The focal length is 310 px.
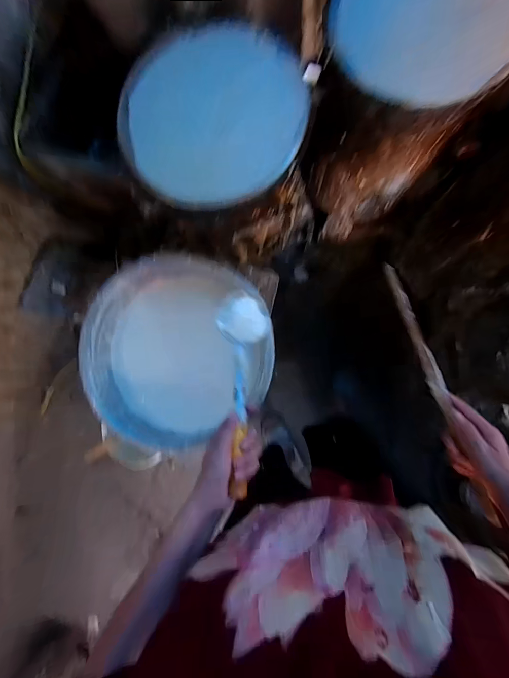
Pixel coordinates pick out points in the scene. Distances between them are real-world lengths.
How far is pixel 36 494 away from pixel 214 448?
5.180 ft

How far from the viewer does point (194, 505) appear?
0.42m

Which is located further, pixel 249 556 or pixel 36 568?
pixel 36 568

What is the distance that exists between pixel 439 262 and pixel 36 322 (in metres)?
1.58

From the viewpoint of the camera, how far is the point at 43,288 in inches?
51.43

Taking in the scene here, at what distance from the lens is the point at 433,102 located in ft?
1.99

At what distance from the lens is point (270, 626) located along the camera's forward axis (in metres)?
0.24

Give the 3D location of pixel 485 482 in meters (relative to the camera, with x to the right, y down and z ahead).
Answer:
(0.323, 0.201, 0.435)

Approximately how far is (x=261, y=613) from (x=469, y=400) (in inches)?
41.03

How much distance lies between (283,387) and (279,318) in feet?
1.00

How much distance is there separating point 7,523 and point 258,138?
6.562 feet

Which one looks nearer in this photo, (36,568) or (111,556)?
(111,556)

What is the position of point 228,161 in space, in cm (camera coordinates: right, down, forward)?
(-5.3, -36.8, 64.8)

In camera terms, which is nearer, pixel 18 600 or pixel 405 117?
pixel 405 117

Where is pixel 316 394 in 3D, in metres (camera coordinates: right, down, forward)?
(0.269, 0.243, 1.363)

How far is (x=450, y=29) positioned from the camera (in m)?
0.61

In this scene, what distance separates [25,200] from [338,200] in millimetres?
1056

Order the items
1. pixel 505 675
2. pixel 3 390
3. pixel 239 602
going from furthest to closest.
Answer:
pixel 3 390
pixel 239 602
pixel 505 675

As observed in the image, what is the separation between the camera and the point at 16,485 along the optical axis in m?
1.50

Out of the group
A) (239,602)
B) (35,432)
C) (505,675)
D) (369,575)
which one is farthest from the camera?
(35,432)

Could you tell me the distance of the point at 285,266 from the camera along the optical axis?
1386 mm

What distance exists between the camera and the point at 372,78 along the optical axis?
61.9 centimetres

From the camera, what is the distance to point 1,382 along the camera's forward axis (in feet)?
4.31
